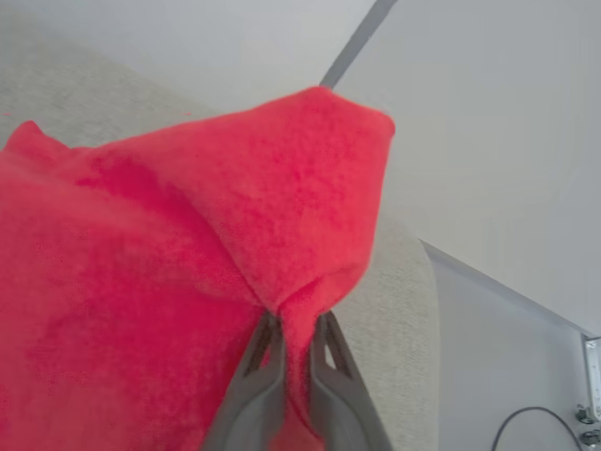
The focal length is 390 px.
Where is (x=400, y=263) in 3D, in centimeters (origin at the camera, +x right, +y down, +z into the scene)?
(9.8, 3.8, 38.8)

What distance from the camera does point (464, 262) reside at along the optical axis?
88.6cm

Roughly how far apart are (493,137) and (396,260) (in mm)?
339

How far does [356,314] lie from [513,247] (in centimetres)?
64.3

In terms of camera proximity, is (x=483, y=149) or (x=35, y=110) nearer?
(x=35, y=110)

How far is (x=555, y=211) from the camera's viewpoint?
71.5 centimetres

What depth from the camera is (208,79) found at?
50.1 centimetres

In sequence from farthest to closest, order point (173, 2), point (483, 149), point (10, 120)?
point (483, 149) > point (173, 2) > point (10, 120)

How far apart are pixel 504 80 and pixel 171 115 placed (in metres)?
0.44

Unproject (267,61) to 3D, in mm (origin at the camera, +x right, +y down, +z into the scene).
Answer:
(-40, -193, 471)

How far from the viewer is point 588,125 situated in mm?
564

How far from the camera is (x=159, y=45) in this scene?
18.45 inches

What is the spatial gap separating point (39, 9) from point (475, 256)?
33.88 inches

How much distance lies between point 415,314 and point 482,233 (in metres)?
0.51

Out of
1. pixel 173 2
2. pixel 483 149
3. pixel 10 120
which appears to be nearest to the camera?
pixel 10 120

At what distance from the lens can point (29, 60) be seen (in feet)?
0.89

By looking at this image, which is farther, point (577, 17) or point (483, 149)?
point (483, 149)

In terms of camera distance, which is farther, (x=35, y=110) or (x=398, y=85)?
(x=398, y=85)

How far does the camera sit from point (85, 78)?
0.29m

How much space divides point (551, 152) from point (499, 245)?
0.26 metres

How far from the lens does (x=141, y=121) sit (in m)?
0.29

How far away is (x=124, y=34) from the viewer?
462mm

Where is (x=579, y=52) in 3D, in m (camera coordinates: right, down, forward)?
(0.337, -0.210, 0.483)
